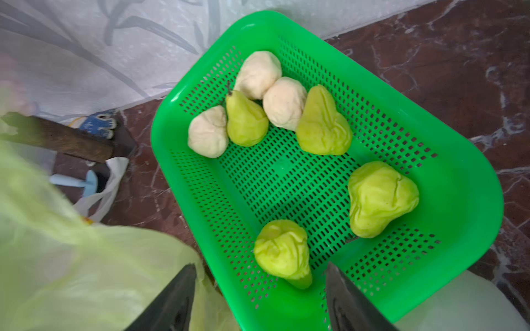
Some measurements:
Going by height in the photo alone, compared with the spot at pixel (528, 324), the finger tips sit higher.
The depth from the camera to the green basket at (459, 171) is 16.3 centimetres.
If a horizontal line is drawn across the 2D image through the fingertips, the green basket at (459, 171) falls above it.
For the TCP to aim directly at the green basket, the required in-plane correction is 17.5 centimetres to the right and 1.1 centimetres up.
